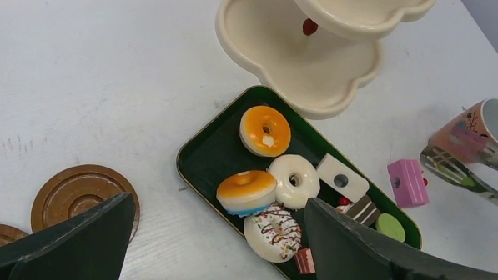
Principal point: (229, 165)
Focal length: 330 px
Operator: How many meters is the pink sweet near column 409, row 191 from the camera along each axis? The axes are x right, y up, z backward; give signed x, y, z.
Robot: (0.252, -0.036, -0.454)
